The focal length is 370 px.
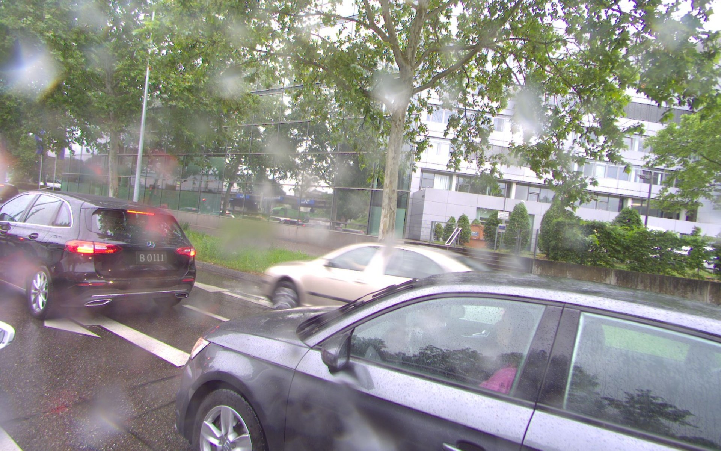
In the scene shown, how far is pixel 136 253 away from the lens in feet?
15.5

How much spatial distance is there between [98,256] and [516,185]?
152 feet

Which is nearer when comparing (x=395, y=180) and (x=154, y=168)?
(x=395, y=180)

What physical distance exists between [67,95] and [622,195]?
177 ft

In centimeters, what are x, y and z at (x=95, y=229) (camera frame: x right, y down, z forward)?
(-327, -7, 455)

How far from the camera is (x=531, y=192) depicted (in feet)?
151

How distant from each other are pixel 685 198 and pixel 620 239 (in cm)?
1509

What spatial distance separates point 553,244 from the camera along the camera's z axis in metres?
15.9

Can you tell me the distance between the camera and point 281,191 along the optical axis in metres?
24.1

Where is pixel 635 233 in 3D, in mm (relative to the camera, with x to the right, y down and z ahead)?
(10761, -91, 14600)

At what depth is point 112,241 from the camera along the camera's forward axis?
4.51 meters

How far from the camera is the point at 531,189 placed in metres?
46.2

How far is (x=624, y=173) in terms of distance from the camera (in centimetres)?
830

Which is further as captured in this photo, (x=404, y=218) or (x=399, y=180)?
(x=404, y=218)

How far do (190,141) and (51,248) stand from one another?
600 inches

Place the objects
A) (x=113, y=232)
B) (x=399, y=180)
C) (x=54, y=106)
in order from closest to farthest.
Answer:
(x=113, y=232)
(x=399, y=180)
(x=54, y=106)

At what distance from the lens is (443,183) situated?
4546 centimetres

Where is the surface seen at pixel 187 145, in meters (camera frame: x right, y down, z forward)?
(-8.38, -4.14, 17.77)

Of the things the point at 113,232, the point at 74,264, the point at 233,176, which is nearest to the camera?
the point at 74,264

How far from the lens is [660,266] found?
46.4 feet

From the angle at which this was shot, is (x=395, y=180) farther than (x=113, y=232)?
Yes

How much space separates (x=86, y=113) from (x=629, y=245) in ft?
76.1

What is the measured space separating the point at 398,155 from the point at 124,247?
6892mm
